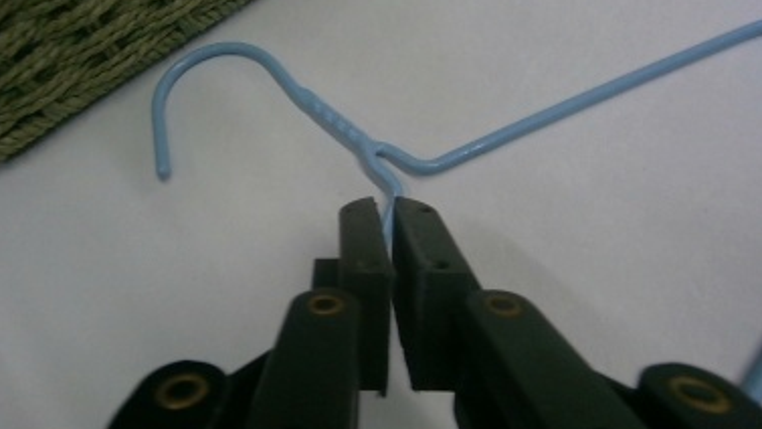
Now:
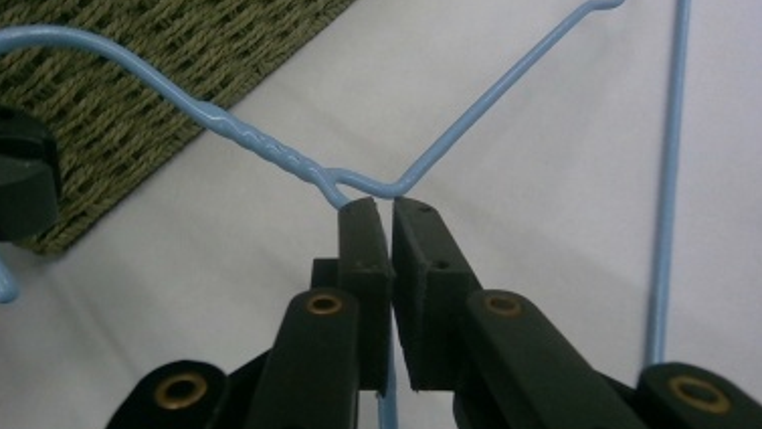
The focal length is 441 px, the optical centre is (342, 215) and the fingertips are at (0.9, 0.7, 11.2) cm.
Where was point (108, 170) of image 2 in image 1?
[80, 60]
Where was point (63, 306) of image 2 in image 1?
[4, 235]
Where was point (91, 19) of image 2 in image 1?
out of view
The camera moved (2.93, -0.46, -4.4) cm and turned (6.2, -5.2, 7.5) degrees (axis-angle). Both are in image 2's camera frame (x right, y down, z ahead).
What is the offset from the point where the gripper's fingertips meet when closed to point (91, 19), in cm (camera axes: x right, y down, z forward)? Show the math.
Same point in image 1: out of view, so can't triangulate
Depth by eye ≈ 17.1 cm
Right of the camera = (x − centre x) × depth / focal length = (91 − 342) × 17.1 / 441 = -9.7 cm
Down from the camera = (y − centre y) × depth / focal length = (19 − 215) × 17.1 / 441 = -7.6 cm
From the fingertips = (right, down, depth) − fingertips = (-9.7, -7.6, 17.1) − (0.9, 0.7, 11.2) = (-10.6, -8.3, 5.9) cm
Between the fingers? no
